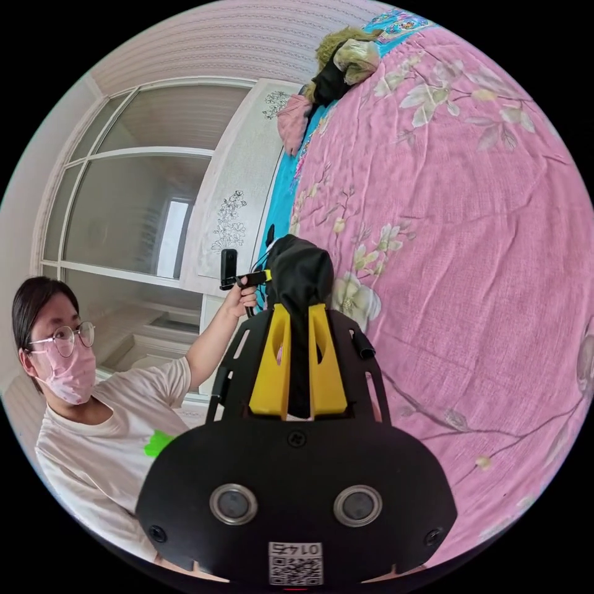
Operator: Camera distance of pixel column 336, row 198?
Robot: 31.4 cm.
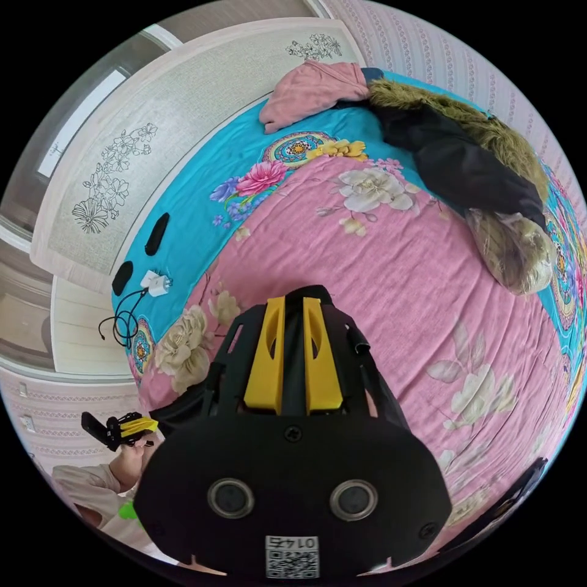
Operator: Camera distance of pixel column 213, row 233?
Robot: 38.6 cm.
